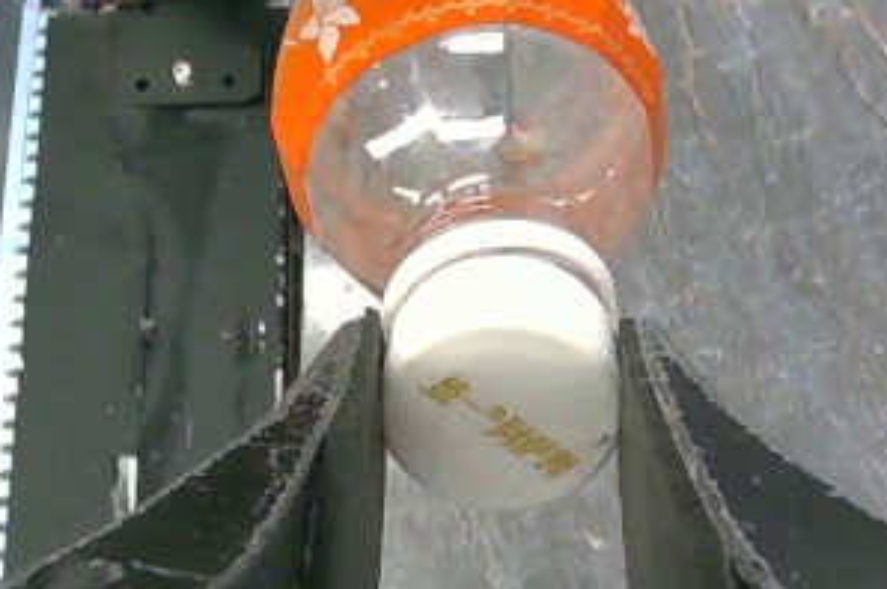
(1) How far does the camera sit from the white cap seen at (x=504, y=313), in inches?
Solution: ~5.2 in
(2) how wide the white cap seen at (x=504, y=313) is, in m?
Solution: ~0.027 m
